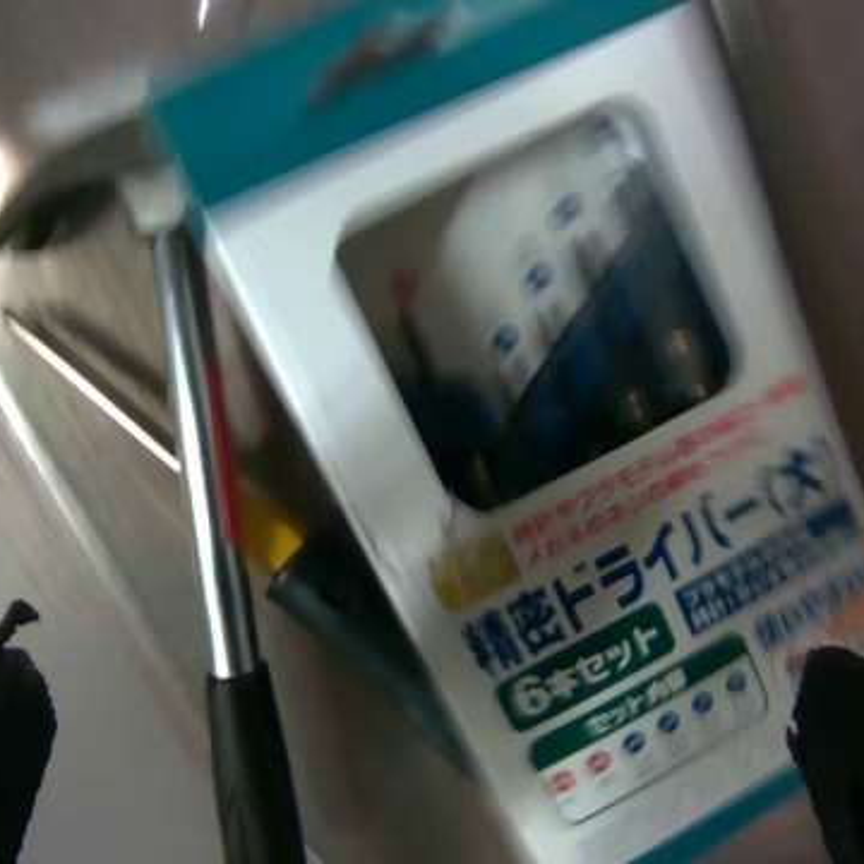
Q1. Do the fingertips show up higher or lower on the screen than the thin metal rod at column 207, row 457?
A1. lower

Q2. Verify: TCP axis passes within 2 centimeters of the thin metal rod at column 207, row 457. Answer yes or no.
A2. no

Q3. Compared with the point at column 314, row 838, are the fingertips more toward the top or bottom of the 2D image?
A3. top

